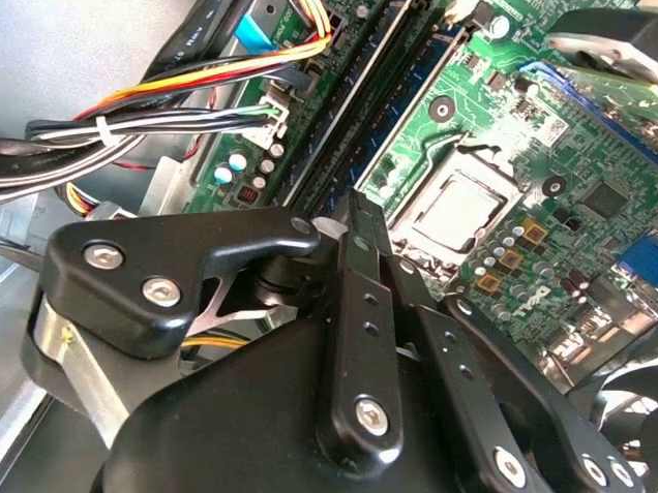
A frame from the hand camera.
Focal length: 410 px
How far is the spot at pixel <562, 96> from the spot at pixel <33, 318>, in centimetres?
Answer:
The 3D distance between the spot at pixel <562, 96> and the spot at pixel <33, 318> comes to 21.0 centimetres.
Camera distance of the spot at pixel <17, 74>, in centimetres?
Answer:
Seen from the camera, the spot at pixel <17, 74> lies at a depth of 18.1 centimetres.
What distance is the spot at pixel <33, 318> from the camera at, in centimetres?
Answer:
The distance between the lens and the spot at pixel <33, 318> is 7.7 centimetres.
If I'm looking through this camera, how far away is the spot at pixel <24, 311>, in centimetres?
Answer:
From the viewpoint of this photo, the spot at pixel <24, 311> is 13.9 centimetres away.
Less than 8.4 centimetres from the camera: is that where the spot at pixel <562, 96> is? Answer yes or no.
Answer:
no
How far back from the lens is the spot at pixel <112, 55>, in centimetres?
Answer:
The spot at pixel <112, 55> has a depth from the camera of 18.1 centimetres.
